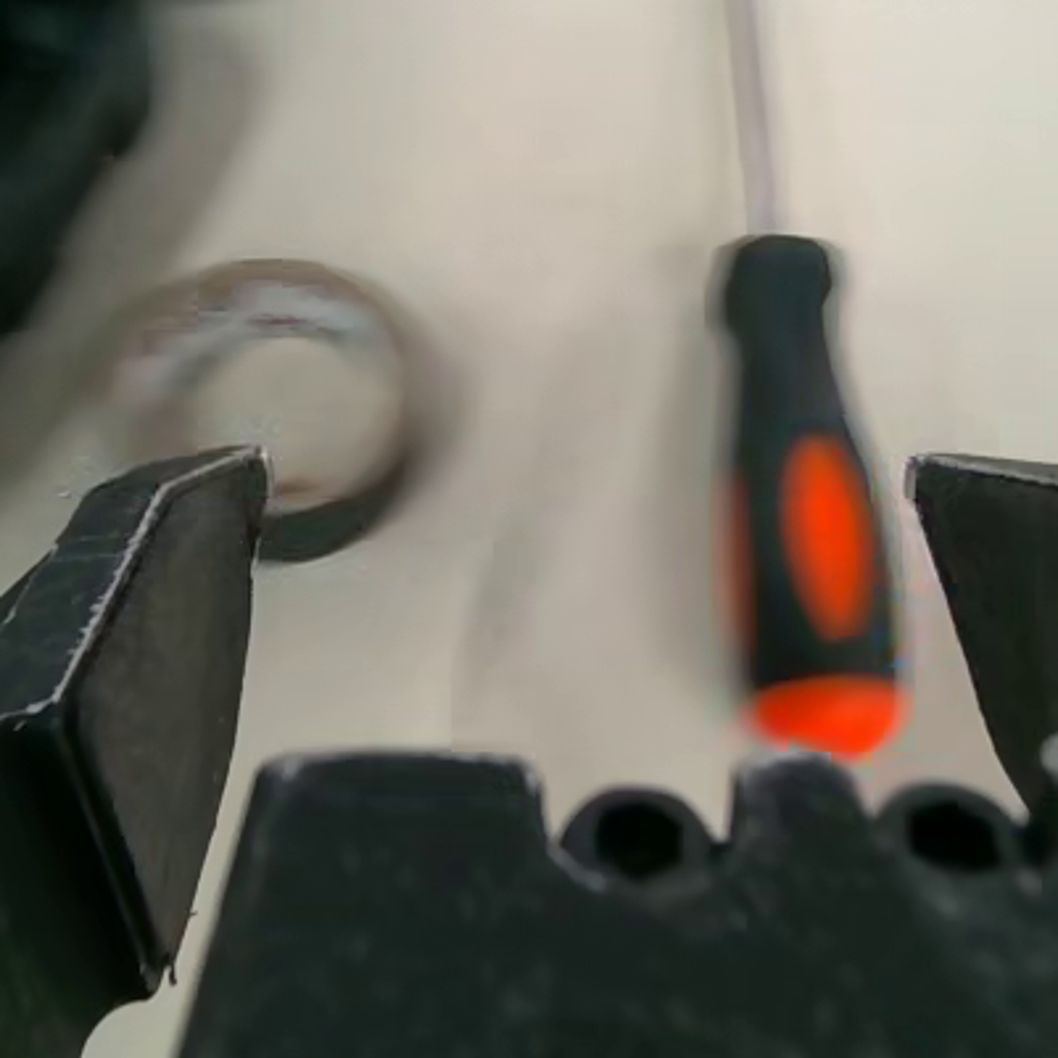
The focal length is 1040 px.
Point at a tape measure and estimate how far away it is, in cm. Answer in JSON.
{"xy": [186, 391], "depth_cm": 17.5}
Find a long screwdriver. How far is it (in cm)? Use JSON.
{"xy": [808, 594], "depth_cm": 15.6}
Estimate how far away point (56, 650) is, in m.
0.061
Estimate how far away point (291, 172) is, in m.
0.206
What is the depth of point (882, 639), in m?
0.155
